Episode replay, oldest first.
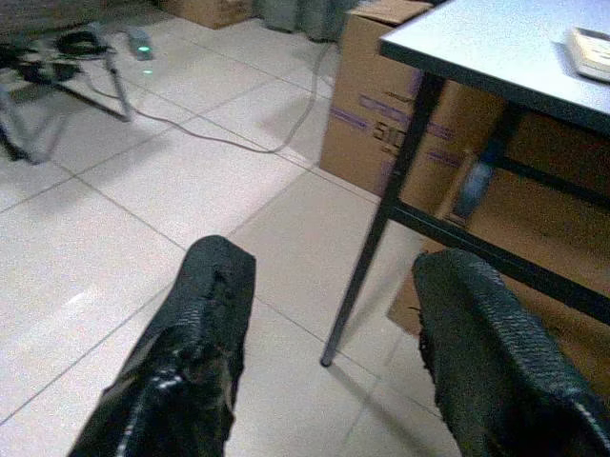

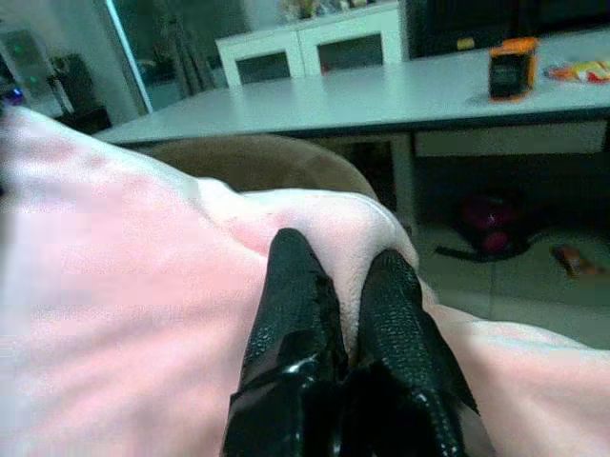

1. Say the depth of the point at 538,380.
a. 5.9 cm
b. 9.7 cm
b.
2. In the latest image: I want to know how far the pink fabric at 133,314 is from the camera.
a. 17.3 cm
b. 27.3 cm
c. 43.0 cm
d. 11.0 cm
d.
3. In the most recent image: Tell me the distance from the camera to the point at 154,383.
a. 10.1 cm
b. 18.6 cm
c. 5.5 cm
a.
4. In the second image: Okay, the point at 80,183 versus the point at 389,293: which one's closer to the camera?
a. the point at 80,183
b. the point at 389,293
b.
